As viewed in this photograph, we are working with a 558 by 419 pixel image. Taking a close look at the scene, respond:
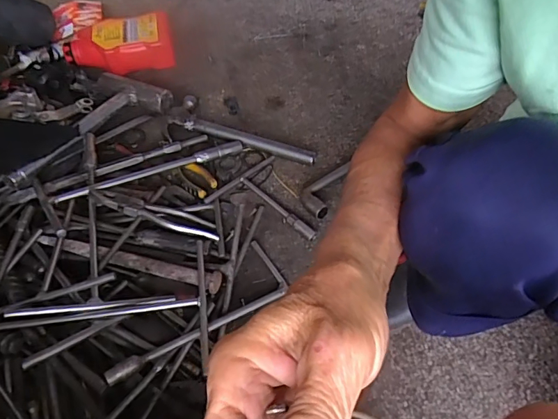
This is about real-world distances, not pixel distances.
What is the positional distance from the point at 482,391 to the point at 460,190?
16.55 inches

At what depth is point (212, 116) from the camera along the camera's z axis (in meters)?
0.849

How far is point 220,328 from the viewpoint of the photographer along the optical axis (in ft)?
1.906

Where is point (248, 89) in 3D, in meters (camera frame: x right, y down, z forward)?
(-0.061, -0.244, 0.909)

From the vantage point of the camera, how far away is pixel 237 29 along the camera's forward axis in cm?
104.0

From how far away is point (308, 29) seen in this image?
1031mm

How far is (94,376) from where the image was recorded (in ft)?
1.746

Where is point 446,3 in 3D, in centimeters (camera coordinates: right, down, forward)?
(10.0, -12.2, 26.7)

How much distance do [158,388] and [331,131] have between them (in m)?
0.523

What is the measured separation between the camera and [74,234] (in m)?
0.675

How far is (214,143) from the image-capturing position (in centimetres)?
78.7

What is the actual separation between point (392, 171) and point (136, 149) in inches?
23.29

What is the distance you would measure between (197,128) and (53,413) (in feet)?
1.626

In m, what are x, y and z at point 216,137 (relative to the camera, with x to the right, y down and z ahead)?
(-0.111, -0.128, 0.796)

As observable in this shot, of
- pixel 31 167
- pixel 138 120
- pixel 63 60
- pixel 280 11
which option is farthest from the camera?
pixel 280 11

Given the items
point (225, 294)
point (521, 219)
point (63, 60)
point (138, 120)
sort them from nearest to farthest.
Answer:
point (521, 219), point (225, 294), point (138, 120), point (63, 60)

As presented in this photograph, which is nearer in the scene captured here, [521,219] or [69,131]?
[521,219]

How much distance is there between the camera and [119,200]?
658 millimetres

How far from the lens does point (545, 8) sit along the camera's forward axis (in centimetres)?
23.0

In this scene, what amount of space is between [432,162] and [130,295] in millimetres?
491

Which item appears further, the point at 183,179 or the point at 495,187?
the point at 183,179

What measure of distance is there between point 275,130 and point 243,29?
35.0 centimetres
